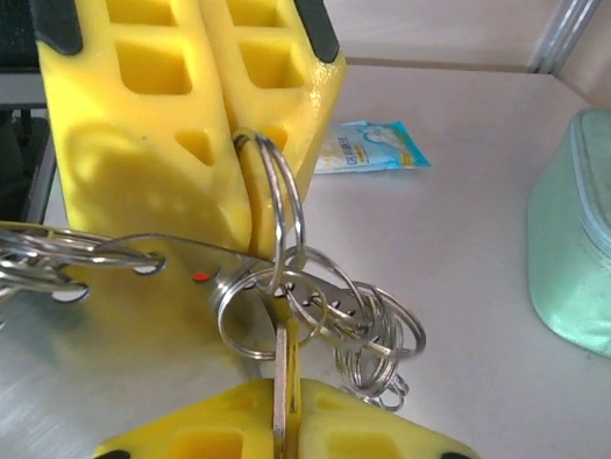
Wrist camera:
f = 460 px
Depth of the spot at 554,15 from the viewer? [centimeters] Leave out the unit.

75.0

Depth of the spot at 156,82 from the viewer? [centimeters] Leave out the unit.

7.2

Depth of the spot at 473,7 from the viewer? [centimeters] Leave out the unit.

70.7

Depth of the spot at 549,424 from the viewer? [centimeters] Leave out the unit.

29.8

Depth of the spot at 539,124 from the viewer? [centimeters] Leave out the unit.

62.0

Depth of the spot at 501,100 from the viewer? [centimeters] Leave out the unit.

65.5

